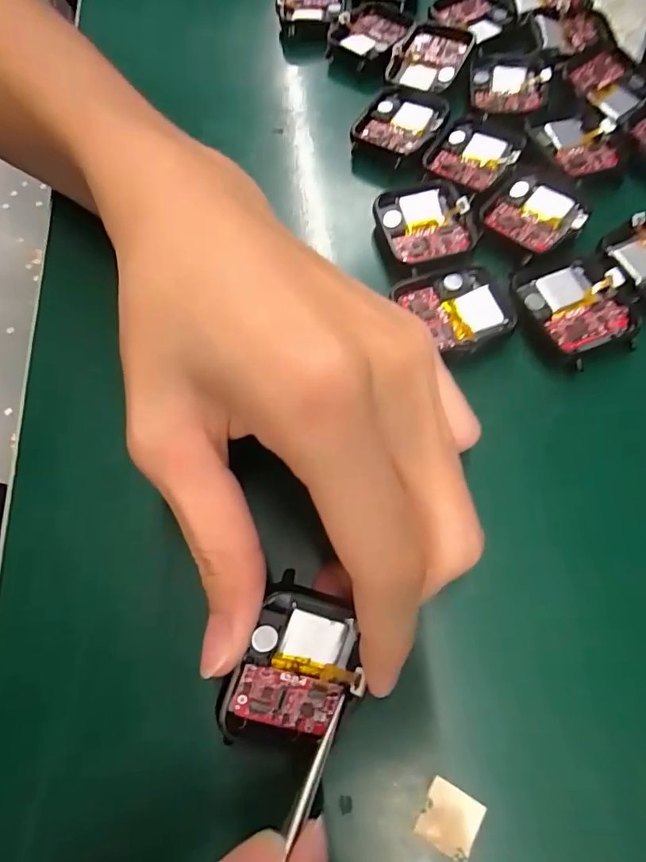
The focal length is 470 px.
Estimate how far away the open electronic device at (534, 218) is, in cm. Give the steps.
Edges: (483, 230), (561, 178)
Actual size ≈ 4.0 cm
Size in pixels = √((561 - 483)² + (230 - 178)²) = 94 px
Distance from the camera = focal length × actual size / size in pixels = 470 × 4.0 / 94 = 20.0 cm
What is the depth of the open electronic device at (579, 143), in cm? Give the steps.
Edges: (529, 139), (619, 139)
Actual size ≈ 4.1 cm
Size in pixels = 619 - 529 = 90 px
Distance from the camera = focal length × actual size / size in pixels = 470 × 4.1 / 90 = 21.4 cm
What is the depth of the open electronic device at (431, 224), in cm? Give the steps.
Edges: (377, 236), (473, 213)
Actual size ≈ 4.2 cm
Size in pixels = √((473 - 377)² + (236 - 213)²) = 99 px
Distance from the camera = focal length × actual size / size in pixels = 470 × 4.2 / 99 = 19.9 cm
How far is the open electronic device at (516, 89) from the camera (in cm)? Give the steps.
Edges: (469, 85), (549, 85)
Actual size ≈ 4.0 cm
Size in pixels = 549 - 469 = 80 px
Distance from the camera = focal length × actual size / size in pixels = 470 × 4.0 / 80 = 23.5 cm
